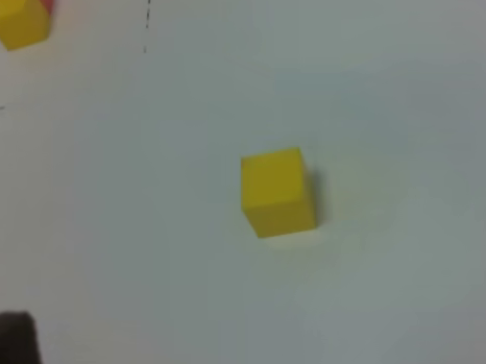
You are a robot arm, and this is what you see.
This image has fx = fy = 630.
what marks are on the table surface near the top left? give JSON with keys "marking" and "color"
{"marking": "thin lines", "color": "black"}
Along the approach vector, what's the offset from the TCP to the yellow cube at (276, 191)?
Approx. 24.7 cm.
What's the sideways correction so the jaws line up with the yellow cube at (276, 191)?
Left by 0.1 cm.
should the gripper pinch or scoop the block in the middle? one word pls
Pinch
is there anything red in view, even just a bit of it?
Yes, at the top left
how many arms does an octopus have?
An octopus has eight arms.
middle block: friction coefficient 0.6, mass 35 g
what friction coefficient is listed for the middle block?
The listed friction coefficient is 0.6.
